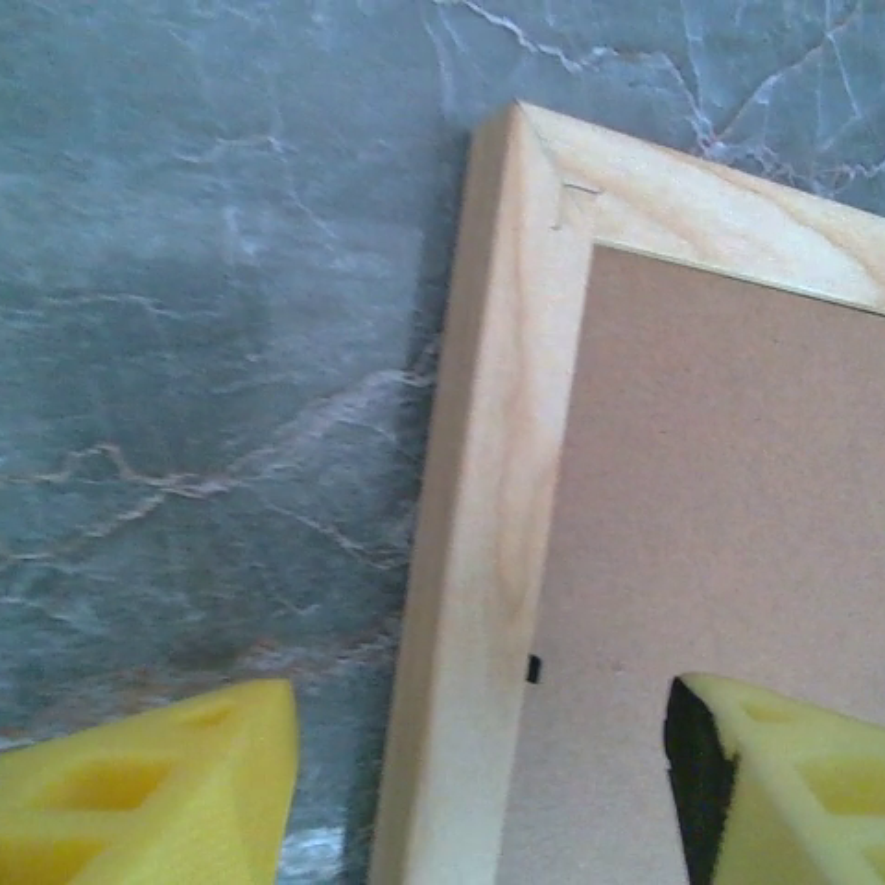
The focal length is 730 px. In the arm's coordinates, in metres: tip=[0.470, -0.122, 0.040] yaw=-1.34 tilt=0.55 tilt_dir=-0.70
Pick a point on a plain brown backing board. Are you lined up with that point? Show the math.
Plain brown backing board: at (815, 498)
Spot straight below the gripper: (451, 682)
Error right in the image ≈ 0.084 m
Error up in the image ≈ 0.015 m
Image right, in the arm's axes = (cos(yaw), sin(yaw)) = (cos(-1.34), sin(-1.34)) = (0.229, -0.973)
Image up, in the arm's axes = (-sin(yaw), cos(yaw)) = (0.973, 0.229)
Move = error right · image right + error up · image up = 0.084 · (0.229, -0.973) + 0.015 · (0.973, 0.229) = (0.034, -0.078) m
New position = tip + move = (0.470, -0.122) + (0.034, -0.078) = (0.504, -0.200) m
Distance to move = √(0.034² + (-0.078)²) = 0.085 m
Lined up (within 0.02 m)? 0.085 ≥ 0.02, so no
